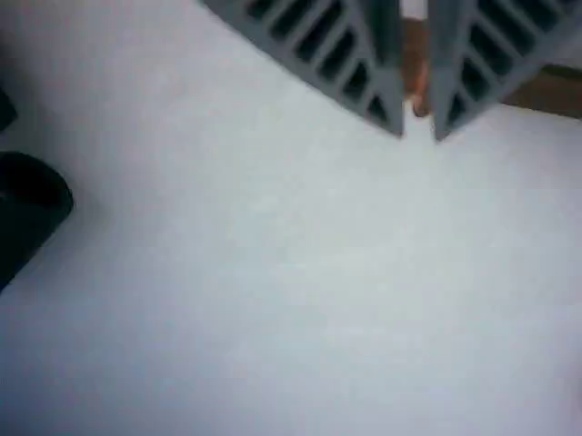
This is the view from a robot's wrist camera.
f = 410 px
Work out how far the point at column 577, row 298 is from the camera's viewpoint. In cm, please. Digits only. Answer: 19.1
